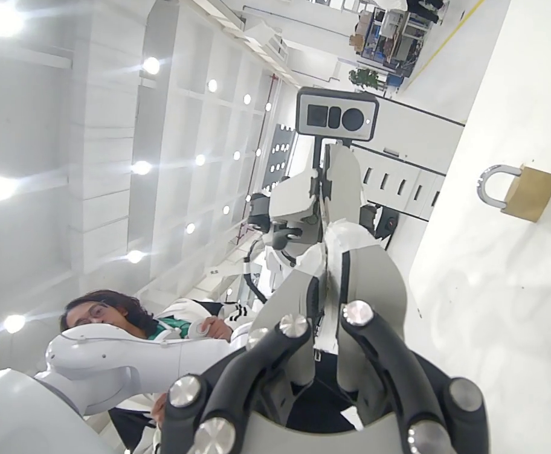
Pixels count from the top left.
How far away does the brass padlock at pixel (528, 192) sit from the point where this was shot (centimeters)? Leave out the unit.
23.1
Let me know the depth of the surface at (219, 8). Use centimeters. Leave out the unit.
416.3
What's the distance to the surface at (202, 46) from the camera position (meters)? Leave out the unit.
4.529
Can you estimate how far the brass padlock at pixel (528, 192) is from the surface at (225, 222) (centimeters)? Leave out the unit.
641.0
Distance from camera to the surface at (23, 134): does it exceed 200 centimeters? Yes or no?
Yes
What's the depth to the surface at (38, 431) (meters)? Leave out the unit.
0.311
